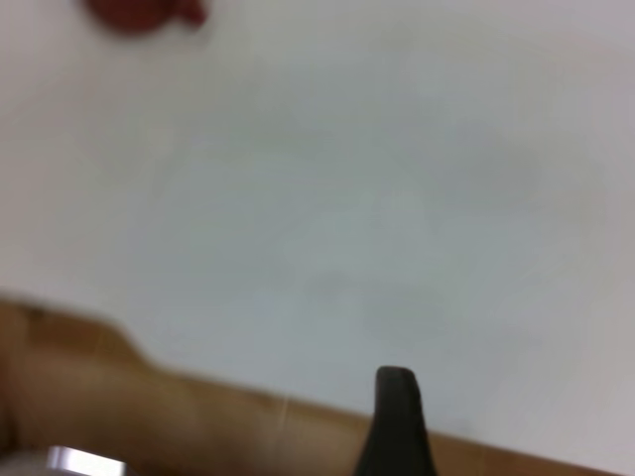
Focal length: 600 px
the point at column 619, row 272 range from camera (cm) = 48.4
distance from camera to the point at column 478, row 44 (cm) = 53.0
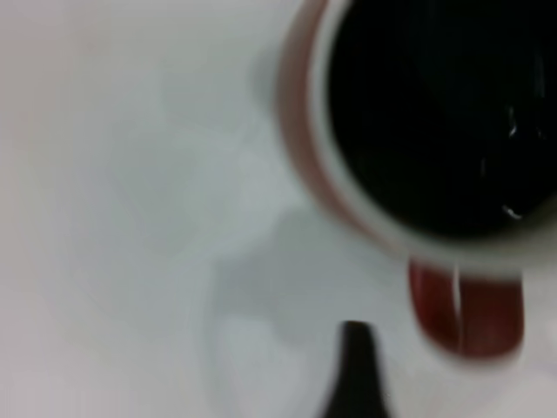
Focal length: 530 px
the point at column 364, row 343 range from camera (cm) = 11.3
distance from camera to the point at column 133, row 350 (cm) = 23.0
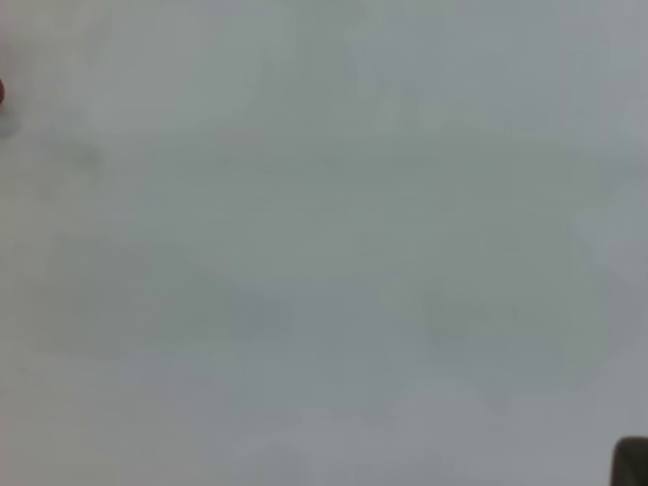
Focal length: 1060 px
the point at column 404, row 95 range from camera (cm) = 57.2
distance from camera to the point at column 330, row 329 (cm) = 50.8
